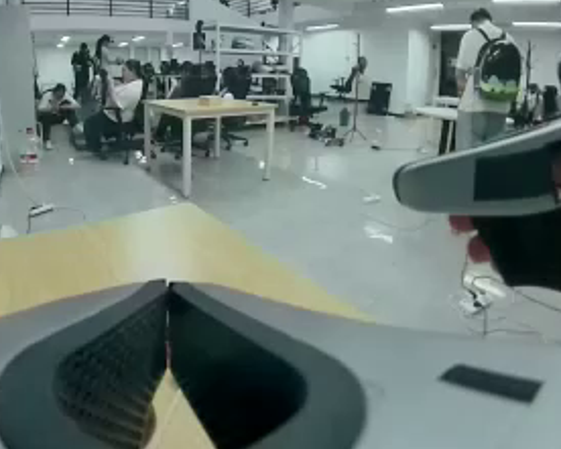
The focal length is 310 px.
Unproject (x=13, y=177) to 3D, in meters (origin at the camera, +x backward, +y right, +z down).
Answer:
(-2.242, -2.560, -0.312)

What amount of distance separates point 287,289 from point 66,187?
8.506 ft

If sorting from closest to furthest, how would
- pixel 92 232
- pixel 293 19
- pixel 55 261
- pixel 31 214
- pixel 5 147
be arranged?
pixel 55 261
pixel 92 232
pixel 31 214
pixel 5 147
pixel 293 19

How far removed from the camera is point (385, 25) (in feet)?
15.552

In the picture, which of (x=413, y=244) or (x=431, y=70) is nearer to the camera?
(x=413, y=244)

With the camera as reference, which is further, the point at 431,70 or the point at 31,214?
the point at 431,70

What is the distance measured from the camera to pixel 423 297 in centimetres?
179.8

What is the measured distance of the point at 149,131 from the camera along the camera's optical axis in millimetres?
2869

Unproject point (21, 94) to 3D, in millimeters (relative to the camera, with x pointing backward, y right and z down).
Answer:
(-2123, -2534, -1201)

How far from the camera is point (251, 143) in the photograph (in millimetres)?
4261

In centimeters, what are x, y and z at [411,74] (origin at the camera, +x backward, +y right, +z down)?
(-492.8, 233.7, -232.4)

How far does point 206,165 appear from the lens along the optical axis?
325.8 cm

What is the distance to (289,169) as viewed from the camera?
3.381 meters

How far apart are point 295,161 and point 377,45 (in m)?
2.960

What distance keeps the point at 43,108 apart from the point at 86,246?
160.61 inches

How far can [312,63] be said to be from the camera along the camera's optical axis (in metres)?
5.106

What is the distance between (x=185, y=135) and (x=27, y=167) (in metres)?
1.848

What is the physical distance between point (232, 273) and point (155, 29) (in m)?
4.986

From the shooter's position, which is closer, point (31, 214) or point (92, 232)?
point (92, 232)

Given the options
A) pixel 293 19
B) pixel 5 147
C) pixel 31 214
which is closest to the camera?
pixel 31 214

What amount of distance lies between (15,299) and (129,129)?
3212 mm

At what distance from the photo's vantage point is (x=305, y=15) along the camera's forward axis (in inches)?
187.57

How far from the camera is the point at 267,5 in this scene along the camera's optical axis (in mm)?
4398
